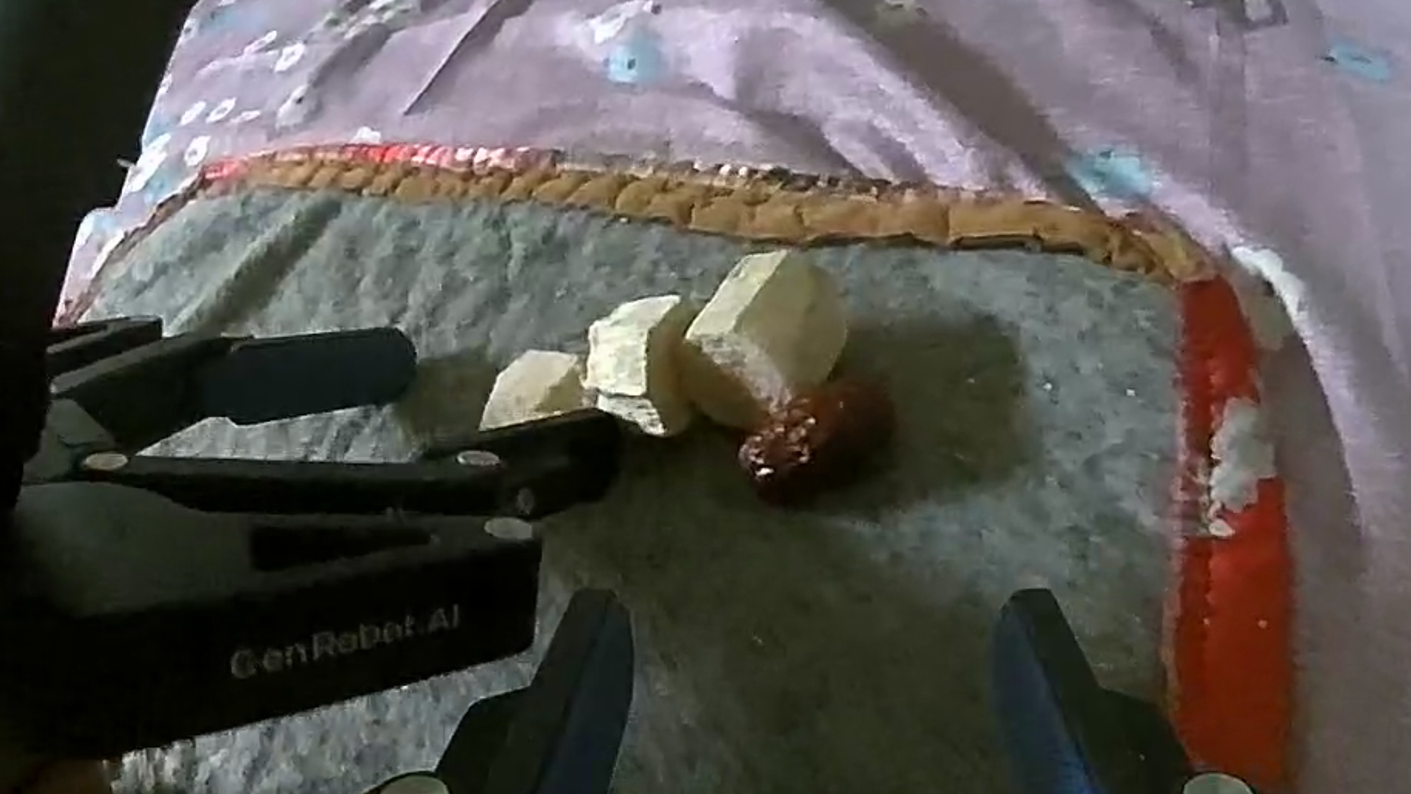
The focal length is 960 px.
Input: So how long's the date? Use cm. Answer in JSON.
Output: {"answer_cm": 3.0}
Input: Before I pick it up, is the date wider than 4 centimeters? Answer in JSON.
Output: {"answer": false}
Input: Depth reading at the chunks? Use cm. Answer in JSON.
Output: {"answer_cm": 18.5}
